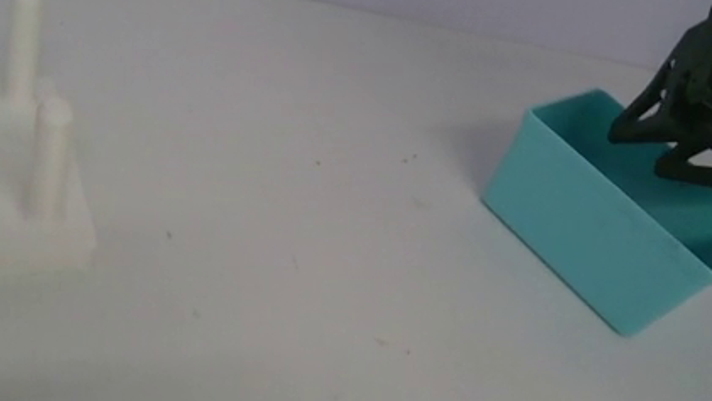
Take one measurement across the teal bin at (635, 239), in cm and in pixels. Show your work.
Physical span ≈ 13.5 cm
Opposite edges: (523, 125), (701, 286)
Apparent span = √((701 - 523)² + (286 - 125)²) = 240 px
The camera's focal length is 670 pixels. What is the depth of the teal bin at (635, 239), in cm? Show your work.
Depth = focal length · physical span / apparent span = 670 · 13.5 / 240 = 37.7 cm
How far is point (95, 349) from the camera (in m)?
0.268
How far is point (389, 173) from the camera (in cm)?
42.5
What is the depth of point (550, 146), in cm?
39.3
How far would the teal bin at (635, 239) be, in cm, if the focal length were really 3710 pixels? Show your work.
Depth = focal length · physical span / apparent span = 3710 · 13.5 / 240 = 208.7 cm
